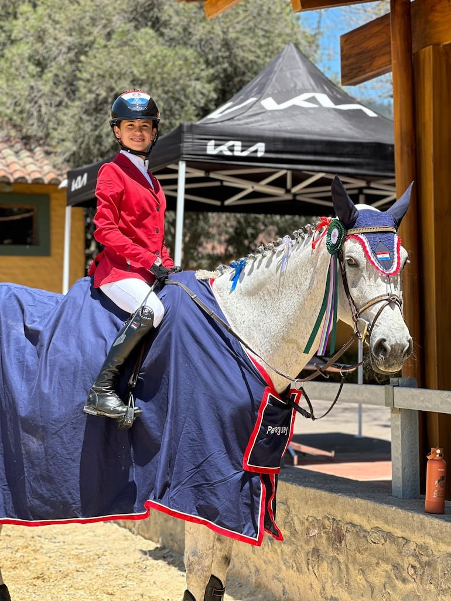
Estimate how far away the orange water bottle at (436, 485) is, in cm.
355.7
